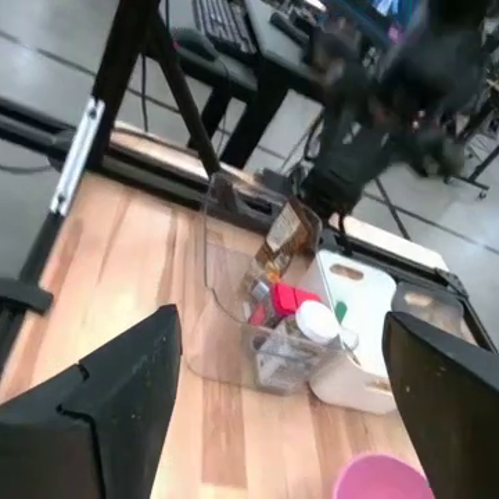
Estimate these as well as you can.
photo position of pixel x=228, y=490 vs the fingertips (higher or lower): lower
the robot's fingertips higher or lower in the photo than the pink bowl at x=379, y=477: higher
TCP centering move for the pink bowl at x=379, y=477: 11.6 centimetres to the right, then 28.8 centimetres down
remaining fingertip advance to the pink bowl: 22.3 centimetres
